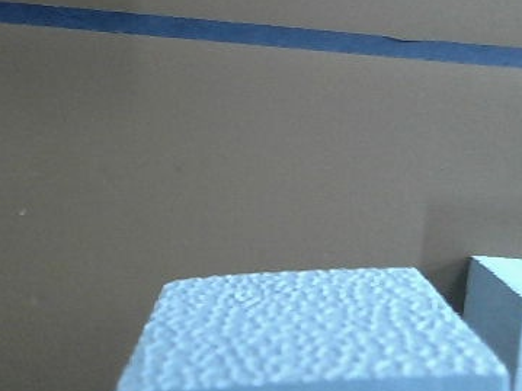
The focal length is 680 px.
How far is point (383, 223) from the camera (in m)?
0.334
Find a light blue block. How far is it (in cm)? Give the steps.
Pixel: (310, 364)
Endpoints: (128, 364), (500, 364)
Apparent size = 500 − 128 = 372 px
Real size ≈ 6.4 cm
Depth = focal length × real size ÷ apparent size = 680 × 6.4 ÷ 372 = 11.7 cm
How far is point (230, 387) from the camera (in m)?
0.111
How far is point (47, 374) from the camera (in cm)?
32.7
